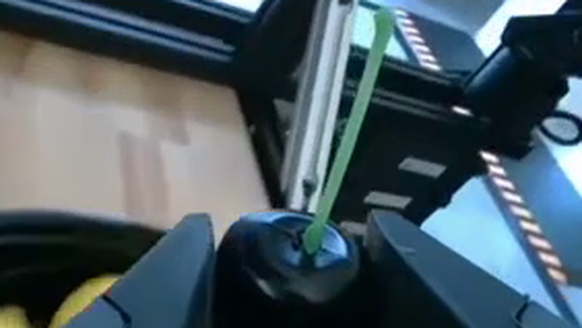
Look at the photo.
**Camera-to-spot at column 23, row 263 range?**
25.0 centimetres

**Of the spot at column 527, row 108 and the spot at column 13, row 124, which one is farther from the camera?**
the spot at column 527, row 108

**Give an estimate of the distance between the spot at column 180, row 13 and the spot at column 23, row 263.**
25.4 centimetres

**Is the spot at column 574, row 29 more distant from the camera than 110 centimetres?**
no

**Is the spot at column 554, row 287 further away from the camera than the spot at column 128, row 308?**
yes

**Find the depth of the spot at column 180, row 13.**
45.8 centimetres

